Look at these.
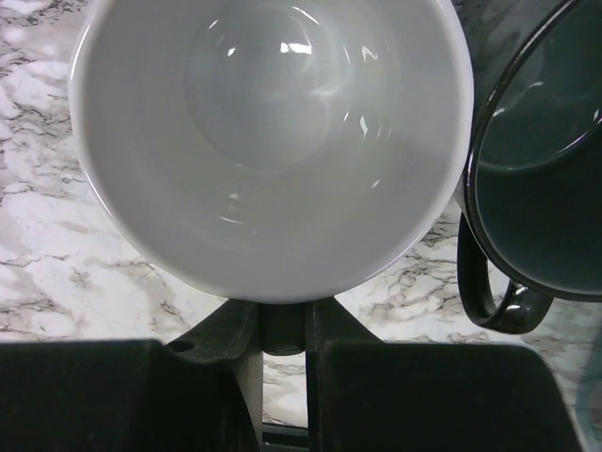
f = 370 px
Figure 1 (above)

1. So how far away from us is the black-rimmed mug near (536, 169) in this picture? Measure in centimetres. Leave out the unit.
16.1
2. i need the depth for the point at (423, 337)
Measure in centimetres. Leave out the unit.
24.3
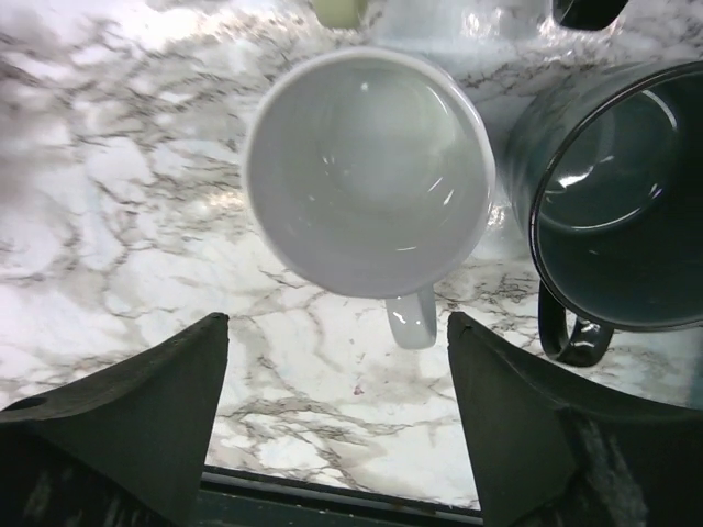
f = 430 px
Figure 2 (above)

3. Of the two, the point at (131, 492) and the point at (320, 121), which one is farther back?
point at (320, 121)
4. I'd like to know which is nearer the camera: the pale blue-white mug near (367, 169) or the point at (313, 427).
pale blue-white mug near (367, 169)
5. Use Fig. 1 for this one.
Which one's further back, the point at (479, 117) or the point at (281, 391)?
point at (281, 391)
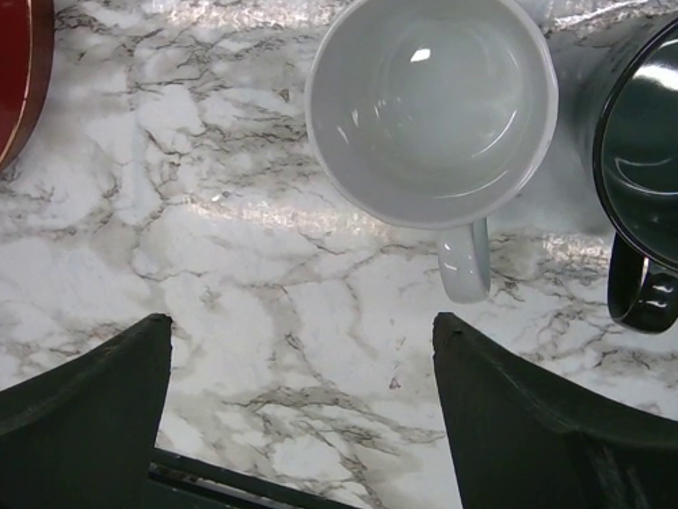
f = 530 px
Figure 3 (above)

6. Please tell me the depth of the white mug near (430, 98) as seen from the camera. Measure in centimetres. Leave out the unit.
26.9
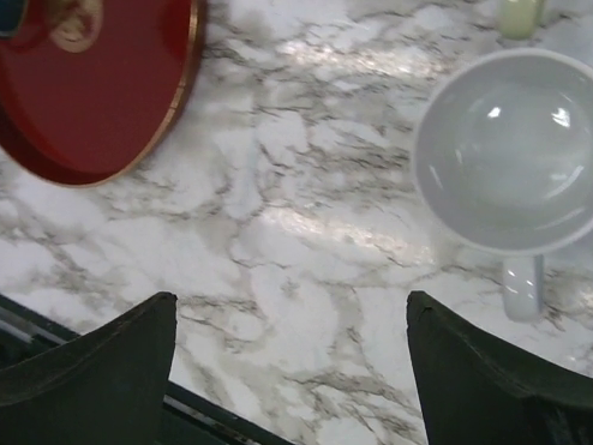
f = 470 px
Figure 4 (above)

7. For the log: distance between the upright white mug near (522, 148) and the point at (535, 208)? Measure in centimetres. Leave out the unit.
3.7
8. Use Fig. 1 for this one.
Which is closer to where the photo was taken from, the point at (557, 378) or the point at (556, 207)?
point at (556, 207)
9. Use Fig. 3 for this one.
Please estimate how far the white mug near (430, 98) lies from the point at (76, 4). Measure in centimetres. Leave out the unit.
21.3
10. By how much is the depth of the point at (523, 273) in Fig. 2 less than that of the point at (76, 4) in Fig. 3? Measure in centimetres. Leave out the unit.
5.6
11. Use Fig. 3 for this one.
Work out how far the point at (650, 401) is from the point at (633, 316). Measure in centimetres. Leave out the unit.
12.0
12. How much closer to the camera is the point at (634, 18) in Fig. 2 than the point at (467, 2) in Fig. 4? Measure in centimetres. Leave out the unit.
8.7
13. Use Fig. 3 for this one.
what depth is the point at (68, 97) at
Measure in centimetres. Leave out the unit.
32.6
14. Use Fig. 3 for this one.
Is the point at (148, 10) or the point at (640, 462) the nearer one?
point at (640, 462)
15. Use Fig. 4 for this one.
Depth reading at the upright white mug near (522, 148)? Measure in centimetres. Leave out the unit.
27.4
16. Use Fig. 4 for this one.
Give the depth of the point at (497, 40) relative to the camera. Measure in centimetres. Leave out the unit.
27.0
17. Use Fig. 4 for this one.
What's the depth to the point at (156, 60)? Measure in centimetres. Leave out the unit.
37.9
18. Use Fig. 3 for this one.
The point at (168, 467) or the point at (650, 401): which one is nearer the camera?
point at (650, 401)
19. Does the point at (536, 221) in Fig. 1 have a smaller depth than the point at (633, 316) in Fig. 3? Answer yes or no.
Yes
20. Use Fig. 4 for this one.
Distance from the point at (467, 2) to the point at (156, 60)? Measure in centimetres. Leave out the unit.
23.5
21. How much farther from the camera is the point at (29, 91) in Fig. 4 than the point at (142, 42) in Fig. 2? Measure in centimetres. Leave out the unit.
23.7
